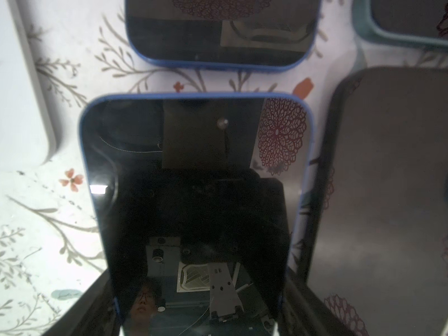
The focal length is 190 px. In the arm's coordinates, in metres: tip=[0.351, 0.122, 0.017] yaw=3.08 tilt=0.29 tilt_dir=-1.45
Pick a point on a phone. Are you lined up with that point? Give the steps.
Phone: at (224, 34)
Where the gripper would land: (197, 270)
Offset right in the picture ≈ 0.010 m
Offset up in the picture ≈ 0.098 m
Picture right, in the arm's axes = (cos(yaw), sin(yaw)) = (cos(3.08), sin(3.08)) = (-0.998, 0.062)
Picture up, in the arm's axes = (-sin(yaw), cos(yaw)) = (-0.062, -0.998)
Move = offset right · picture right + offset up · picture up = 0.010 · (-0.998, 0.062) + 0.098 · (-0.062, -0.998) = (-0.016, -0.097) m
Target = tip + move = (0.351, 0.122) + (-0.016, -0.097) = (0.335, 0.025) m
Distance to move = √((-0.016)² + (-0.097)²) = 0.098 m
Lined up (within 0.02 m)? 0.098 ≥ 0.02, so no
